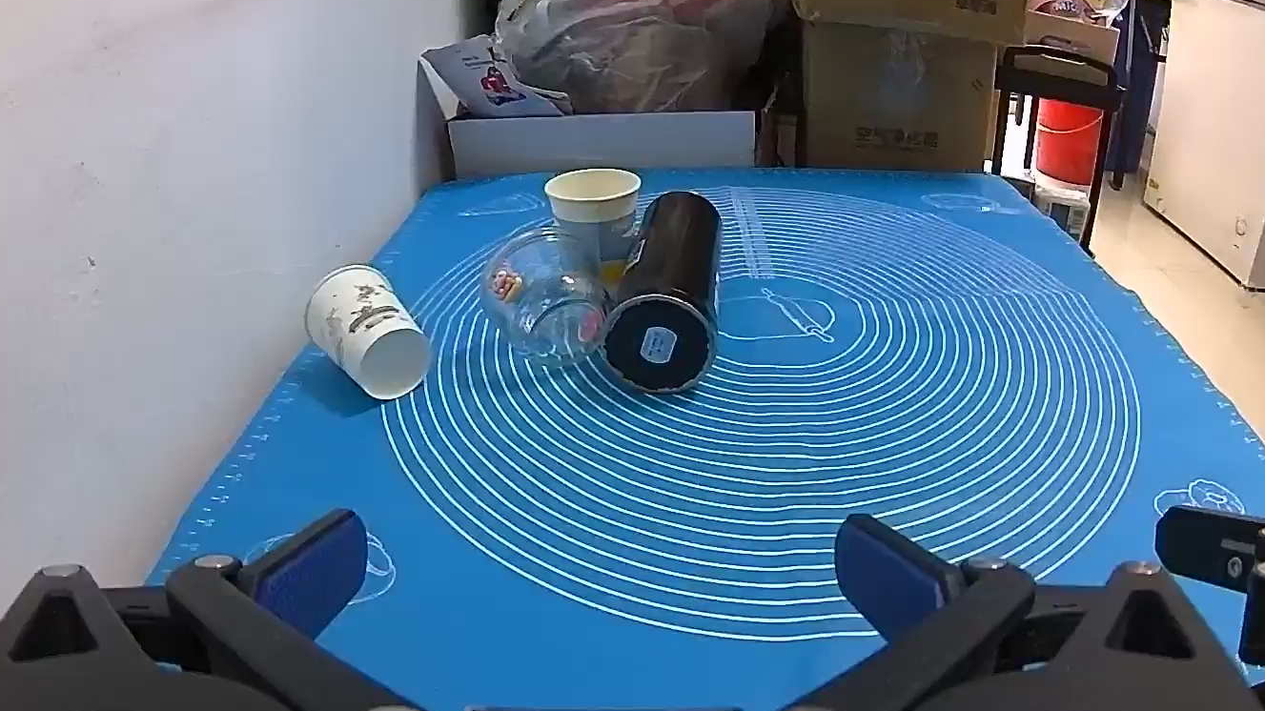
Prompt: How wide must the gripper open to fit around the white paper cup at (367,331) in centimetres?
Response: 5.8 cm.

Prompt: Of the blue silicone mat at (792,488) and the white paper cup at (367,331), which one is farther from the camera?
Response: The white paper cup.

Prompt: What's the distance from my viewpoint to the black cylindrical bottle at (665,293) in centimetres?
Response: 40.8 cm.

